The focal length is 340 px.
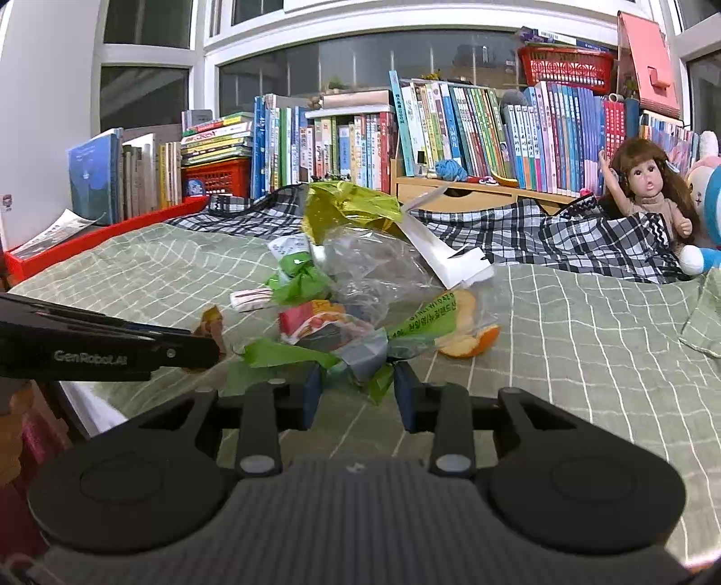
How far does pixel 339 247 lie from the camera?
0.954 ft

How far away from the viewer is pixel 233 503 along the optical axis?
44 mm

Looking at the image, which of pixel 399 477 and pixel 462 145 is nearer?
pixel 399 477

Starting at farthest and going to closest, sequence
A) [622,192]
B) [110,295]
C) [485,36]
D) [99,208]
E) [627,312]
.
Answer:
1. [485,36]
2. [99,208]
3. [622,192]
4. [110,295]
5. [627,312]

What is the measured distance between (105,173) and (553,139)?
934 millimetres

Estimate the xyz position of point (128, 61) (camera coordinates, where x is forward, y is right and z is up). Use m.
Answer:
(0.665, -0.698, 0.692)

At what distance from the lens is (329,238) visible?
30.3 cm

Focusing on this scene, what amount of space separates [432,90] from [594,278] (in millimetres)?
513

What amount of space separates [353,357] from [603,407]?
0.182m

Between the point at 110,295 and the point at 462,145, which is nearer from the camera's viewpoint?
the point at 110,295

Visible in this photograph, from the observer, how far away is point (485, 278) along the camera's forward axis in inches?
12.49

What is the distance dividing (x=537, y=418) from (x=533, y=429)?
0.039ft

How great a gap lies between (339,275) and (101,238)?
1.785 feet

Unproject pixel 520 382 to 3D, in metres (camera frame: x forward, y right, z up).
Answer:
(0.210, 0.115, -0.067)

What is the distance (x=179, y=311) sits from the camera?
0.310 meters

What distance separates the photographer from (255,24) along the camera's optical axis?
30.80 inches

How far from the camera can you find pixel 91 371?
0.308 feet

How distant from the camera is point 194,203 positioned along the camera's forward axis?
746mm

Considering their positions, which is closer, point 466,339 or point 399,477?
point 399,477

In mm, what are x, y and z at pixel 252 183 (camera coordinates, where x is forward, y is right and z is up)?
(780, -260, 258)

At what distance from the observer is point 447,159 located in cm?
64.7

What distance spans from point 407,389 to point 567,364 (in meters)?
0.195

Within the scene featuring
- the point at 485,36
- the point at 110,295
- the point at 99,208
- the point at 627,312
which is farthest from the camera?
the point at 485,36
